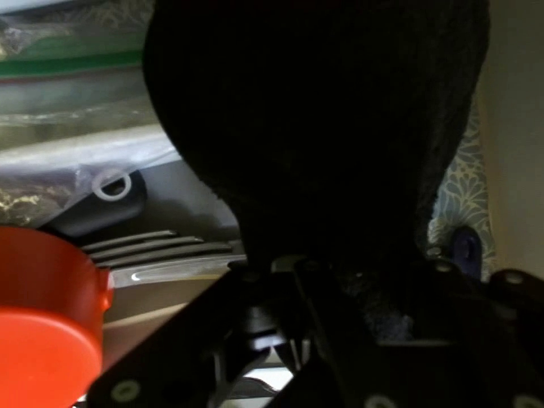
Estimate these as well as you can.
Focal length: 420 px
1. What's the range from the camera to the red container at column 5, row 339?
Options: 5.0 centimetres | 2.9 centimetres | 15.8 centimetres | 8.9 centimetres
15.8 centimetres
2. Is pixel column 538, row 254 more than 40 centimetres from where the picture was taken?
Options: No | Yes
No
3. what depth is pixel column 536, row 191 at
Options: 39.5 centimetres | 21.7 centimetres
21.7 centimetres
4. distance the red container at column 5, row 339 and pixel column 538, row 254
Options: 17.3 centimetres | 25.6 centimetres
25.6 centimetres
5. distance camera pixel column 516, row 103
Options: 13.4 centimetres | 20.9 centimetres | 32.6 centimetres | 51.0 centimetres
20.9 centimetres
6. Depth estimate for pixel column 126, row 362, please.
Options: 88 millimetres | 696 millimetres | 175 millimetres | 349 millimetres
88 millimetres
